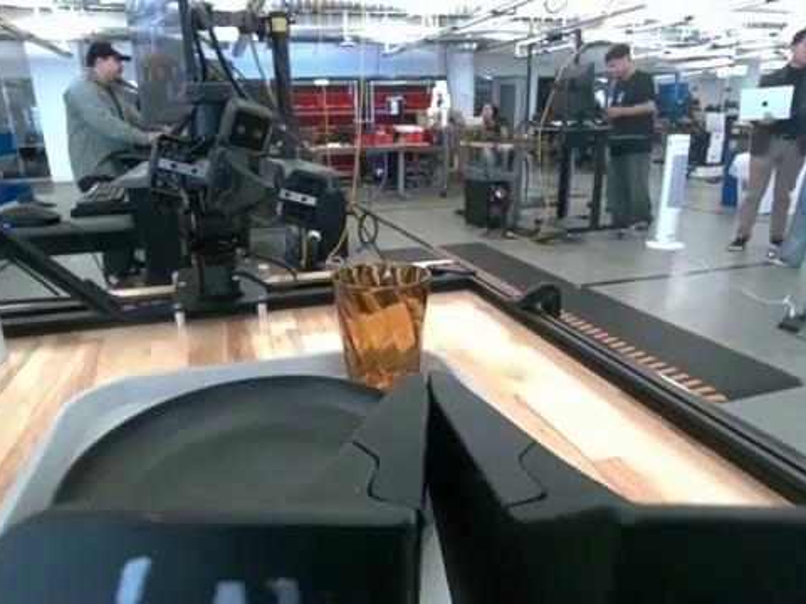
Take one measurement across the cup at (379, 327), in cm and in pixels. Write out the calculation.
True span ≈ 7.3 cm
Edges: (340, 327), (422, 327)
Span in pixels = 422 − 340 = 82 px
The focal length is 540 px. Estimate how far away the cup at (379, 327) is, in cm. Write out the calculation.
Distance = focal length × true span / span in pixels = 540 × 7.3 / 82 = 48.1 cm
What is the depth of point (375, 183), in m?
5.21
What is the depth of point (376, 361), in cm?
47.9
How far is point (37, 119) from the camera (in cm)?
439.8
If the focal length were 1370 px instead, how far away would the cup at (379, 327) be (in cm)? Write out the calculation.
Distance = focal length × true span / span in pixels = 1370 × 7.3 / 82 = 122.0 cm
